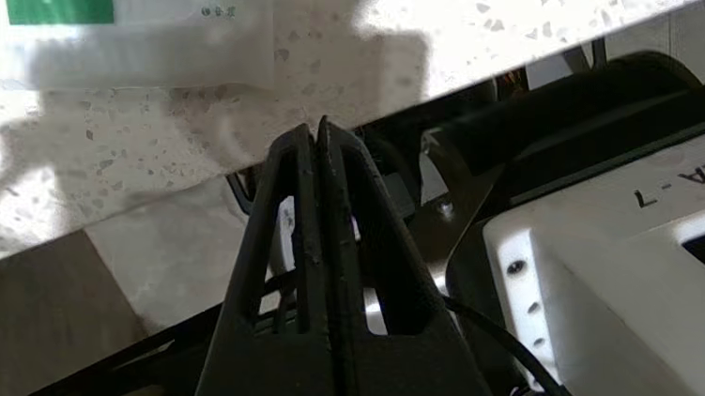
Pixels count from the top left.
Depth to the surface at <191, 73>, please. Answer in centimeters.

roughly 16.8 cm

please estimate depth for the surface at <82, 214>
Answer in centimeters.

roughly 19.3 cm

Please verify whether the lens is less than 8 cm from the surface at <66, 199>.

no

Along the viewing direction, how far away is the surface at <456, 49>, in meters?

roughly 0.195 m

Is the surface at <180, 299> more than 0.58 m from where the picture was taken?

yes

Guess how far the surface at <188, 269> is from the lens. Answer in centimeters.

roughly 130.7 cm

